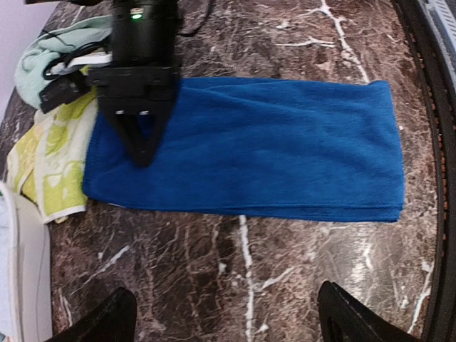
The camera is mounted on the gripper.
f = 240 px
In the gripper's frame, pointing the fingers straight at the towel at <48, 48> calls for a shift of 0.265 m to the left and 0.147 m up.
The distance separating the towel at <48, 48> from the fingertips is 0.397 m.
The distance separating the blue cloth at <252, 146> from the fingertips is 0.157 m.
